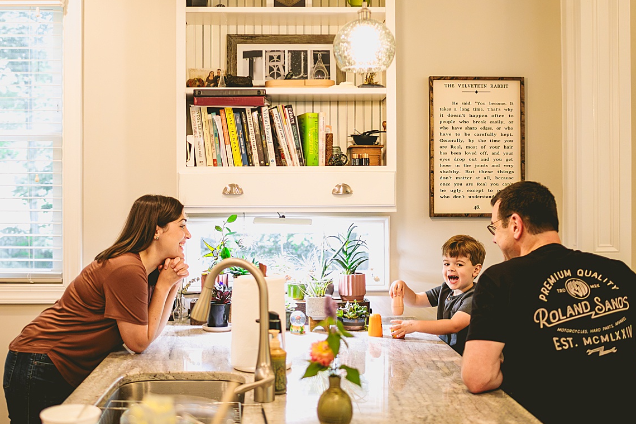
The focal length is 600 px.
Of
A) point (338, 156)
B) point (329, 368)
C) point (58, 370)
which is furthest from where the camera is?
point (338, 156)

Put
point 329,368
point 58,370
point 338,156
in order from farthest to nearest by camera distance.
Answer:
point 338,156
point 58,370
point 329,368

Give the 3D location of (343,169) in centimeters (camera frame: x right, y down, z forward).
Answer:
(12, -20, 282)

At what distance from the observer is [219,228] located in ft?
9.45

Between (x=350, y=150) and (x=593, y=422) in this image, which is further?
(x=350, y=150)

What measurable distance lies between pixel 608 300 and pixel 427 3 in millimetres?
1901

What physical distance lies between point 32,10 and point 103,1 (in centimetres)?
36

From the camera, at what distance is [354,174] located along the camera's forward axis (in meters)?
2.83

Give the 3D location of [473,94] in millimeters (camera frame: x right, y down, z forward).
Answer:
(796, -606, 3118)

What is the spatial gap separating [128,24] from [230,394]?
2.29m

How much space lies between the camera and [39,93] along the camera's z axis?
117 inches

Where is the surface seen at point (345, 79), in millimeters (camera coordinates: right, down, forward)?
(140, -668, 3030)

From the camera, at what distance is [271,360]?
1.70 m

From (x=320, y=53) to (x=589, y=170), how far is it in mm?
1435

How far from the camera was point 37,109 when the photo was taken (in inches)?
117

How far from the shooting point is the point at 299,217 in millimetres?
3078

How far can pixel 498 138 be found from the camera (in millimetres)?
3131

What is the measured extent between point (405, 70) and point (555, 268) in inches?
63.9

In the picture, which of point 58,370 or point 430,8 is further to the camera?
point 430,8

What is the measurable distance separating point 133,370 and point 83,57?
1762 mm

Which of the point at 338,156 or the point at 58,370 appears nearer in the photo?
the point at 58,370

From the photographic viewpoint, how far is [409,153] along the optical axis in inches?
124

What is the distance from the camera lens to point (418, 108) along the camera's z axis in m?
3.13
